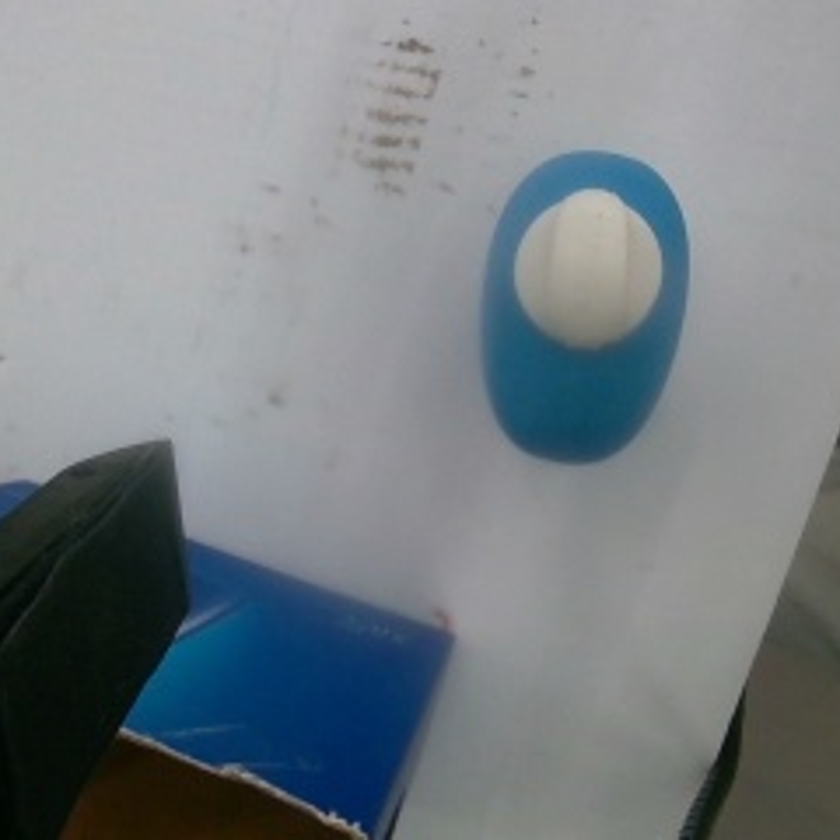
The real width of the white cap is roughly 3.2cm.
